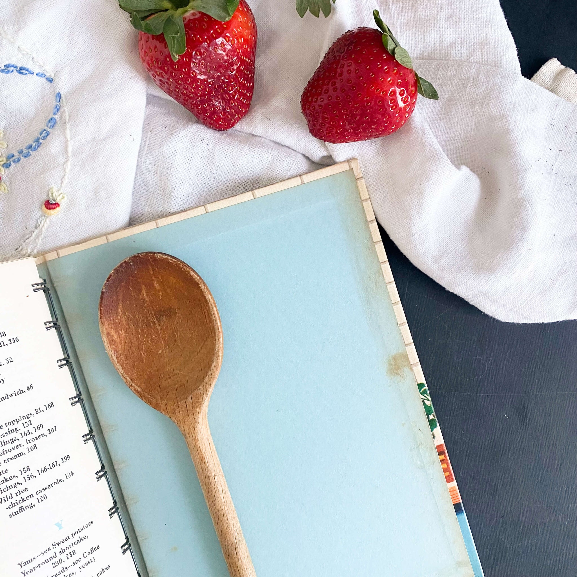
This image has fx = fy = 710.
In the real world, how wide is the green strawberry leaf at x=175, y=36, in cm? Return JSON. Answer: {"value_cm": 0.9}
In the real world, how wide is the red strawberry at x=363, y=87, in cm? Return JSON. Answer: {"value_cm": 4.7}
Please estimate the real-world length of the strawberry calyx at x=404, y=58, taking its longest visible dimension. Answer in cm. Return JSON. Answer: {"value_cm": 4.7}
How far would I have to move to get from the green strawberry leaf at x=175, y=36 to the strawberry calyx at x=404, y=58 in a straight line, in cm? Return JSON. Answer: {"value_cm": 9.8}
